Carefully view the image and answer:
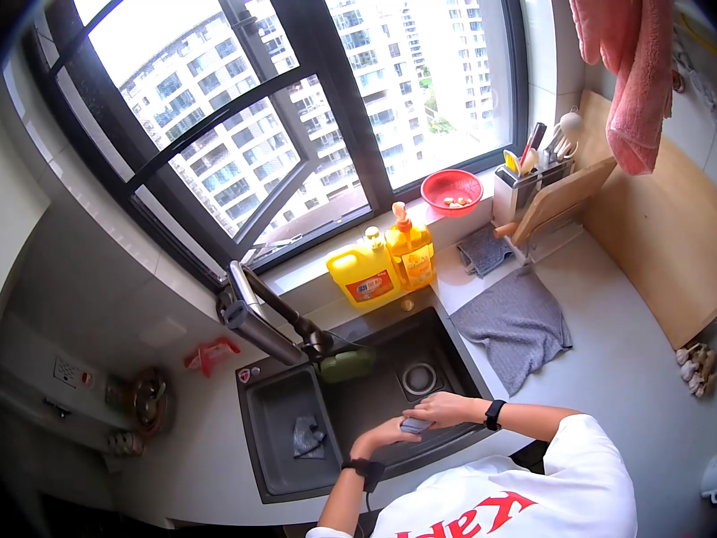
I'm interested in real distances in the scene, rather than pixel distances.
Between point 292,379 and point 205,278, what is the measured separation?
1.289ft

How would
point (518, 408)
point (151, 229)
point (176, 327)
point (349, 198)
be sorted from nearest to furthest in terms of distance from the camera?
point (518, 408)
point (151, 229)
point (176, 327)
point (349, 198)

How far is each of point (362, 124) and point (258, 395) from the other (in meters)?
0.806

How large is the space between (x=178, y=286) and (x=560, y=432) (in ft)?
2.858

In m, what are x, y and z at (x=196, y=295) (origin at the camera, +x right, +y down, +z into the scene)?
(-0.462, 0.074, 0.691)

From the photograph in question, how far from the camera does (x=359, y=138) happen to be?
57.6 cm

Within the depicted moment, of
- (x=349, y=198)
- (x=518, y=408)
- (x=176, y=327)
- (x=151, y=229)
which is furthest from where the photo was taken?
(x=349, y=198)

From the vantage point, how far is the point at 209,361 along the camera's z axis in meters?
0.794

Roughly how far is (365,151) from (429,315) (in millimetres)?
499

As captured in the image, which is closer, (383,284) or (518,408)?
(518,408)

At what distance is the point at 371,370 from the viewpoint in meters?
0.787

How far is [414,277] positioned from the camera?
712mm

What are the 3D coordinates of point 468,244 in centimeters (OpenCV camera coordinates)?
(32.1, -7.2, 76.5)

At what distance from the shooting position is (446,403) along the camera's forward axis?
1.536 feet

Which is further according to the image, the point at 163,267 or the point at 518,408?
the point at 163,267

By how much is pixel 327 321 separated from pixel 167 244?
50.2cm

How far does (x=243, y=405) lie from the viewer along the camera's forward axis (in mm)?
717

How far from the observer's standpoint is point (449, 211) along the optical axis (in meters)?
0.688

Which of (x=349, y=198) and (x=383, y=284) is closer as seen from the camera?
(x=383, y=284)

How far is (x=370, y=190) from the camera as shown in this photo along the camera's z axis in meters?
0.701

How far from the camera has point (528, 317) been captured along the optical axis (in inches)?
23.80

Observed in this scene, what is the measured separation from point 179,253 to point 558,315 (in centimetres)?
102.6

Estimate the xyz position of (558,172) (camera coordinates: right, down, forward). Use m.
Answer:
(0.572, -0.283, 0.607)
